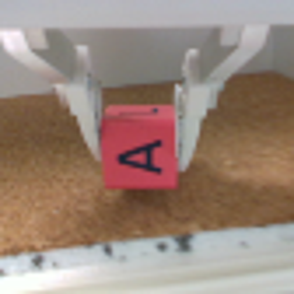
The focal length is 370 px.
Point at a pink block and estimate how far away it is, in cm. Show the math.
Location: (138, 141)
Endpoints: (103, 147), (173, 147)
Span in pixels = 173 - 103 = 70 px
Physical span ≈ 3.6 cm
Distance = focal length * physical span / span in pixels = 370 * 3.6 / 70 = 19.0 cm
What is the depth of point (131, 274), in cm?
16.3
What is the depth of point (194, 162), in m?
0.233
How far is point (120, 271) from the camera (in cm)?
16.6
